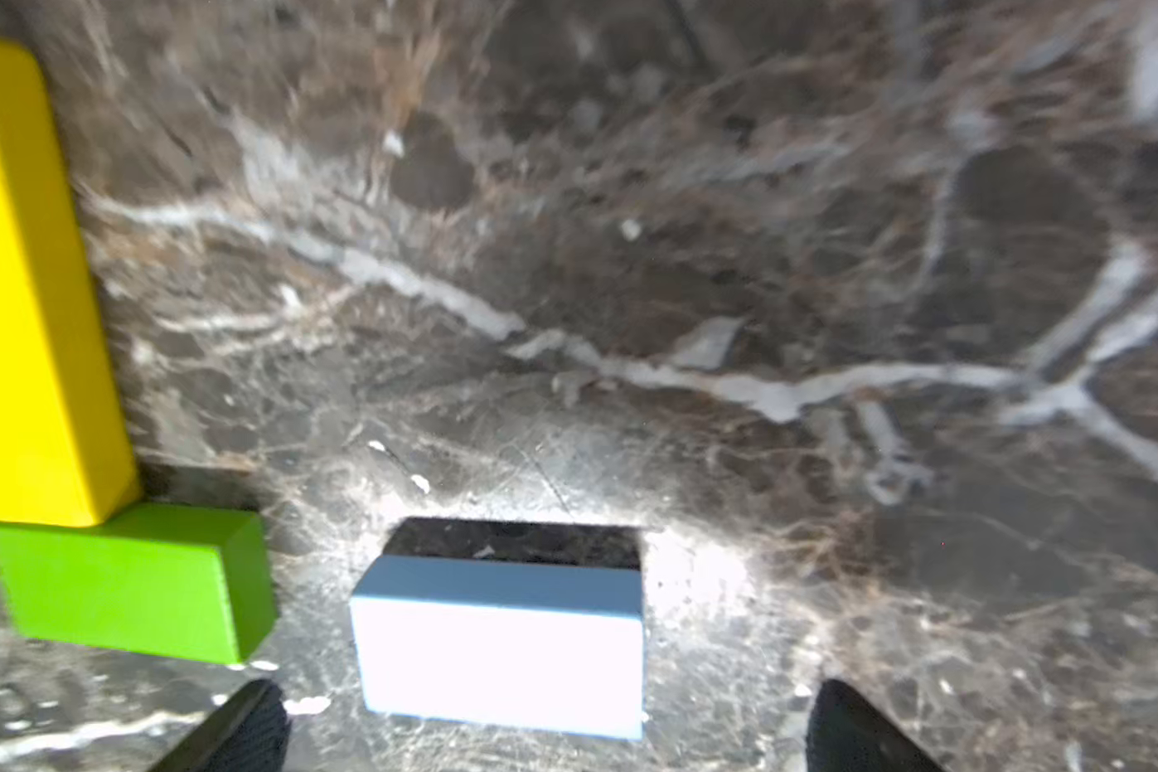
What depth would a depth sensor at the camera report for the light blue block at x=496, y=643?
11.0cm.

What's the range from the camera to the green block at x=158, y=581?
12.0cm.

Okay, and how long is the light blue block at x=496, y=643?
5.8cm.

